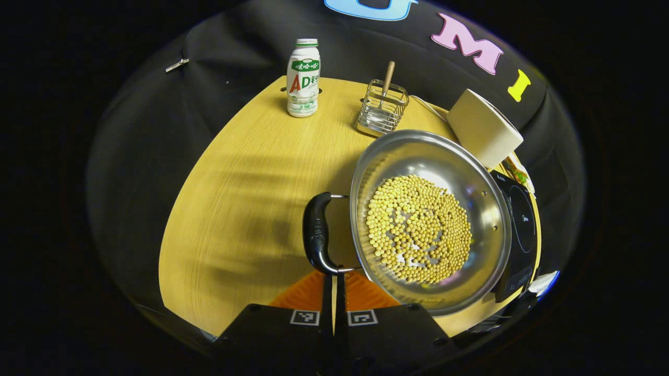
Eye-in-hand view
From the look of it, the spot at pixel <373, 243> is 19.3 cm from the camera.
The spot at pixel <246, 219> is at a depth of 18.8 cm.
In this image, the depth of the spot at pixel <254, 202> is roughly 20.2 cm.
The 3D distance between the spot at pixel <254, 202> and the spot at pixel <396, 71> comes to 67.6 cm.
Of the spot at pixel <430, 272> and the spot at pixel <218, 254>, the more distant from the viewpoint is the spot at pixel <430, 272>.
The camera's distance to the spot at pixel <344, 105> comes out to 35.7 cm.
